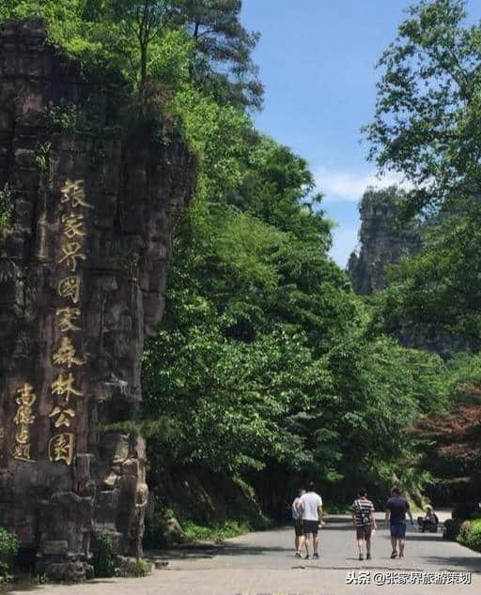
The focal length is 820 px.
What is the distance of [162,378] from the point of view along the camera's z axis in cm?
1742

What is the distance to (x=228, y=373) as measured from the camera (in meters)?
18.8

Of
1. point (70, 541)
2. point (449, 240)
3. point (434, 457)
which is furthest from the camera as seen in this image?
point (434, 457)

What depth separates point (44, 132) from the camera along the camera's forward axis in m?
13.6

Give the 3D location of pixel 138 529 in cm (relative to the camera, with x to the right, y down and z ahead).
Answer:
(-166, 378, 1327)

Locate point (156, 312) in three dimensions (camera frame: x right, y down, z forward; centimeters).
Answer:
(-148, 26, 1432)

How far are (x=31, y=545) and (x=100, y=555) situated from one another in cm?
109

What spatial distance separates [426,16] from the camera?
18.6 m

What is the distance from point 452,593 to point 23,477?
6.47 meters

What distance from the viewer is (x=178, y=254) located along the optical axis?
19.6m

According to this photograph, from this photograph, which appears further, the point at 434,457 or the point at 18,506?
the point at 434,457

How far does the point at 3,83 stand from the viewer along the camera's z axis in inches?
542

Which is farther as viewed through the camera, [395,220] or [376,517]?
[376,517]

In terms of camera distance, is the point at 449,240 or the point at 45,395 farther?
the point at 449,240

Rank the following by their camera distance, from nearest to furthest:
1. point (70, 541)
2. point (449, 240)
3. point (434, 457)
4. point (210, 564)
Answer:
point (70, 541) < point (210, 564) < point (449, 240) < point (434, 457)

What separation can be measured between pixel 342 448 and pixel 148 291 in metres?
17.2

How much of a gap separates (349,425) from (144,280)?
16.3m

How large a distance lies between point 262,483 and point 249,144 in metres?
14.3

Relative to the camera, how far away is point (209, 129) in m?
19.8

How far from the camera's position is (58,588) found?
11312mm

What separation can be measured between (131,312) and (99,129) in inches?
124

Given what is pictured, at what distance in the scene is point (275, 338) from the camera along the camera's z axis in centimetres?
2516

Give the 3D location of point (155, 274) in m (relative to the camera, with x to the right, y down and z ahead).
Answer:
(-1.49, -0.40, 14.30)
